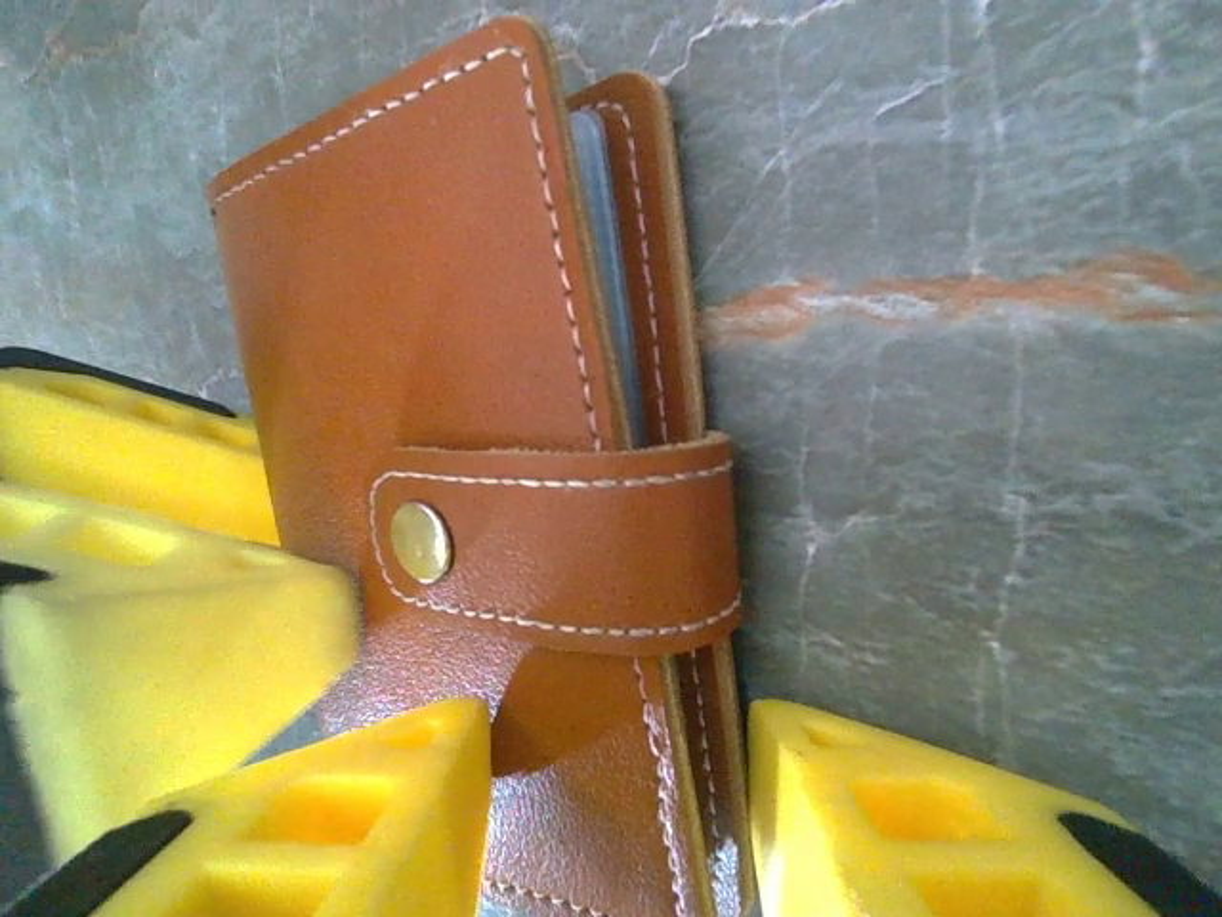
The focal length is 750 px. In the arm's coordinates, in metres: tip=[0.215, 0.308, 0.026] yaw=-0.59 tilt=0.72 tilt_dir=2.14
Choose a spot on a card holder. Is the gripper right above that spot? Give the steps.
Card holder: pixel (405, 237)
Going straight down, the gripper lands at: (621, 733)
Gap right in the picture ≈ -0.021 m
Gap up in the picture ≈ 0.060 m
Picture right, in the arm's axes = (cos(yaw), sin(yaw)) = (cos(-0.59), sin(-0.59)) = (0.831, -0.556)
Picture up, in the arm's axes = (-sin(yaw), cos(yaw)) = (0.556, 0.831)
Move = gap right × picture right + gap up × picture up = -0.021 × (0.831, -0.556) + 0.060 × (0.556, 0.831) = (0.016, 0.062) m
New position = tip + move = (0.215, 0.308) + (0.016, 0.062) = (0.231, 0.370) m
Length of the move = √(0.016² + 0.062²) = 0.064 m
Lined up (within 0.02 m)? 0.064 ≥ 0.02, so no
